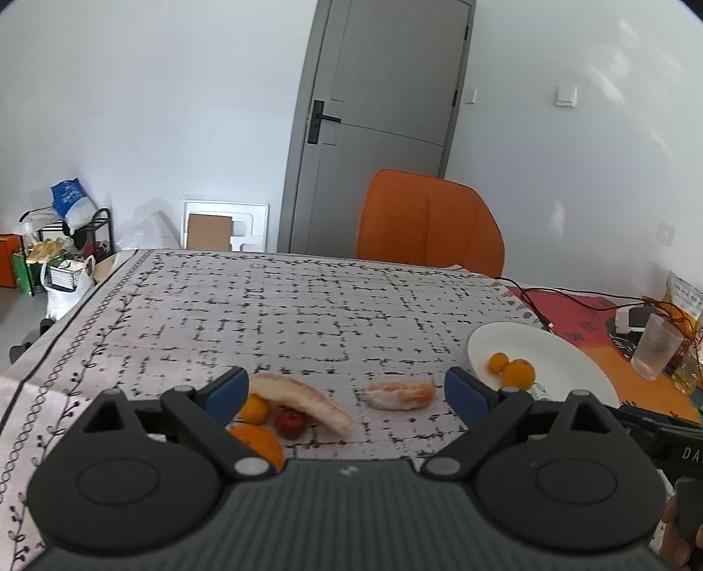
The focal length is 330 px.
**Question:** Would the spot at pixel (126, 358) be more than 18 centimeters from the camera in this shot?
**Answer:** Yes.

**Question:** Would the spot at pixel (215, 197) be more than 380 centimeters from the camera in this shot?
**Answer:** No.

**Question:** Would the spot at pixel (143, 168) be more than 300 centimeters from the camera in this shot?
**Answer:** No.

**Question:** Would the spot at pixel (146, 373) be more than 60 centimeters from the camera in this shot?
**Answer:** No.

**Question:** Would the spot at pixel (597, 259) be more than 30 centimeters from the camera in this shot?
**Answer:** Yes.

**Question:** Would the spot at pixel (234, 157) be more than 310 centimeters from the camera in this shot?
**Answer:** No.

